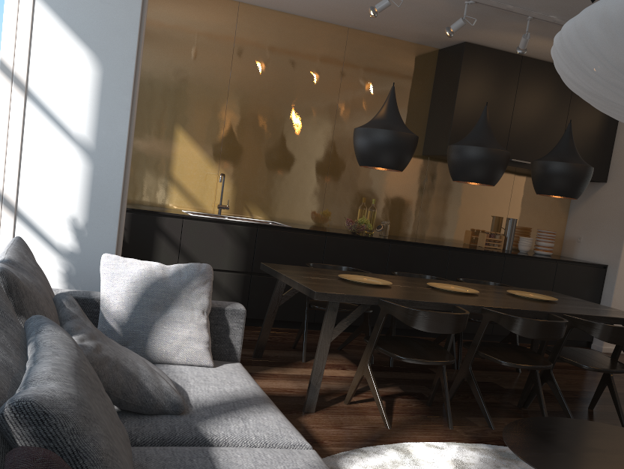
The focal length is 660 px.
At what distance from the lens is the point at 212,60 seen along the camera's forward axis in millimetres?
5993

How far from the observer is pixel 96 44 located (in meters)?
3.00

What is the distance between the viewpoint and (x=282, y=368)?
4.45 metres

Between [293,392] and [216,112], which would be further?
[216,112]

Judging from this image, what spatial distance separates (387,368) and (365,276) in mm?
835

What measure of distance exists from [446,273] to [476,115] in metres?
1.54

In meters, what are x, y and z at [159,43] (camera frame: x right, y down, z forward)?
(-1.33, -1.65, 5.82)

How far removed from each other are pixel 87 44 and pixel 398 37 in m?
4.12

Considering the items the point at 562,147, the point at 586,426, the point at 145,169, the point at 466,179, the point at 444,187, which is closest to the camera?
the point at 586,426

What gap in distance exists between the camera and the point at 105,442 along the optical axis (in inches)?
45.6

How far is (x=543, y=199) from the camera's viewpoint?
740 cm

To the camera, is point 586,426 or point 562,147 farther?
point 562,147

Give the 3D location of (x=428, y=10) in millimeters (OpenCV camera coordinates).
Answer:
(945, -1816, 5540)

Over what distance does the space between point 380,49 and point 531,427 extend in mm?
4837

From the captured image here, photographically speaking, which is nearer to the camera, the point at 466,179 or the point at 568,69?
the point at 568,69

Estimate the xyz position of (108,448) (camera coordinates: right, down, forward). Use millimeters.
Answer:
(-364, 381, 1155)

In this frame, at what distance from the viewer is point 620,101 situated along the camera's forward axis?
1.53 metres

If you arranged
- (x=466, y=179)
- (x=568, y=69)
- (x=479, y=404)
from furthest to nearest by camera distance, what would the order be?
(x=466, y=179) → (x=479, y=404) → (x=568, y=69)

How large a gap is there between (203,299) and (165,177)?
3381mm

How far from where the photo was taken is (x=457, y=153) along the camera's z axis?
14.4 ft

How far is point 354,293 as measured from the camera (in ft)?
12.2

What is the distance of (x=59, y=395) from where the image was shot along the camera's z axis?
1.11m

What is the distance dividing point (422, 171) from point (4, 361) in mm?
5930
